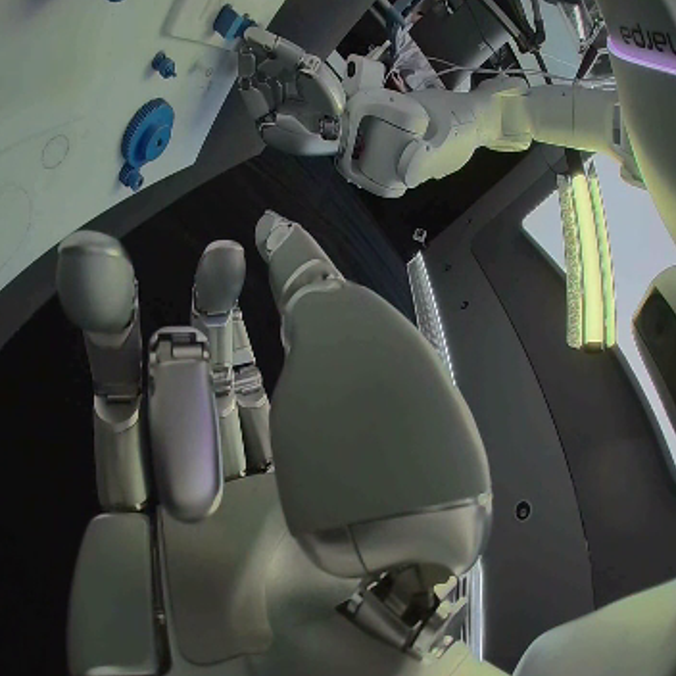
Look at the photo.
How far does the camera sit from point <477, 164>? Round it.
=> Judging by eye, point <477, 164> is 2.3 m from the camera.
What depth does the camera see point <438, 223> at? Round it.
=> The camera is separated from point <438, 223> by 2.6 m.
Quick one: depth of point <371, 39>? Round it.
=> The distance between the lens and point <371, 39> is 1.1 m.
What distance separates point <519, 319> from the camera? Round it.
=> From the viewpoint of this photo, point <519, 319> is 1.6 m away.
Distance of point <358, 250> from the lens? Round it.
=> The camera depth at point <358, 250> is 2.0 m.
between point <120, 146> and point <385, 50> which is further from camera
=> Of point <120, 146> and point <385, 50>, the one sitting further away is point <385, 50>.
